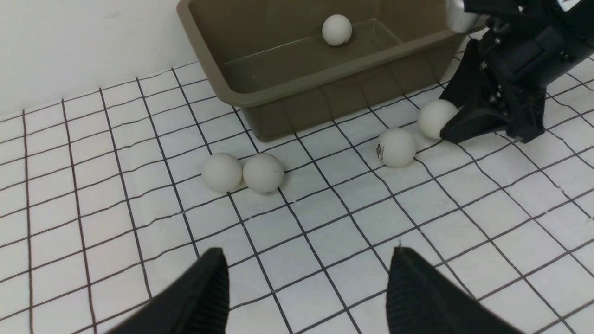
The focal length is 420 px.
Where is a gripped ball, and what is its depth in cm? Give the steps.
Position in the image: (434, 118)
Endpoints: (423, 135), (446, 100)
Apparent size = sqrt((446 - 423)**2 + (135 - 100)**2) = 42 px
True size ~ 4.2 cm
Depth = focal length * true size / apparent size = 420 * 4.2 / 42 = 42.0 cm
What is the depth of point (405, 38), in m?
0.558
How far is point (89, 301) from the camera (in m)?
0.363
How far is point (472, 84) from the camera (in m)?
0.402
